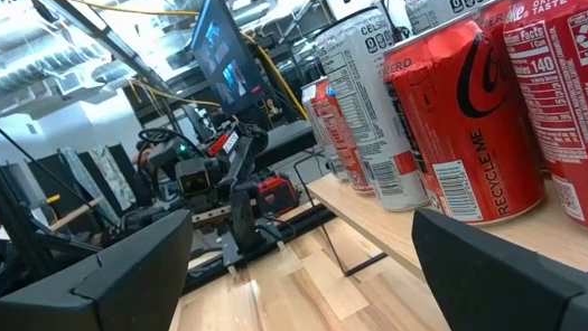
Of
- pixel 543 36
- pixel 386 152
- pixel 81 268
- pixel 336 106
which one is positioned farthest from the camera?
pixel 336 106

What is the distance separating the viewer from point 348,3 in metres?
5.06

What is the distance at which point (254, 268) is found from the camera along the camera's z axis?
0.68m

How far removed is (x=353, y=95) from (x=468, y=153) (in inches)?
3.45

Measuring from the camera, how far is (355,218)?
32.7cm

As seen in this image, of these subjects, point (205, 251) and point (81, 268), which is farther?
point (205, 251)

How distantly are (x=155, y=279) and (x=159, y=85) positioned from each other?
478.8cm

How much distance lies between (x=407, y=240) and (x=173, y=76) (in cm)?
472.3

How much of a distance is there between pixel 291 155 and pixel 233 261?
0.56 m

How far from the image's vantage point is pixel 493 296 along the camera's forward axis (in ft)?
0.25

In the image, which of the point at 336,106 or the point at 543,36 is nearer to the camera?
the point at 543,36

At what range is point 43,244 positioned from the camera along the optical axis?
0.57 meters

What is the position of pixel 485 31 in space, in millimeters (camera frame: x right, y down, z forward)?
(100, -71, 195)

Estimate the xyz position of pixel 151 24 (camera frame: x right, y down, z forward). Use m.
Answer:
(-1.766, -1.758, 4.361)

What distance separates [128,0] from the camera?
3.89m

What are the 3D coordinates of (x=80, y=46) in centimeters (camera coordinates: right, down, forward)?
(-248.0, -138.3, 401.7)

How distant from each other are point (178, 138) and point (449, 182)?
485 millimetres

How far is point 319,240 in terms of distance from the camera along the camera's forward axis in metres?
0.68

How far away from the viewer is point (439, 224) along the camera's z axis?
0.10 metres

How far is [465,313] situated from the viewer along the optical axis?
86 mm

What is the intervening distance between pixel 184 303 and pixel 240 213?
22.4cm

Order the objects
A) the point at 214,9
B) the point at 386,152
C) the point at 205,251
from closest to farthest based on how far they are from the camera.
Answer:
the point at 386,152, the point at 205,251, the point at 214,9

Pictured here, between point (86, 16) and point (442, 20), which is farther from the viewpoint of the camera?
point (86, 16)
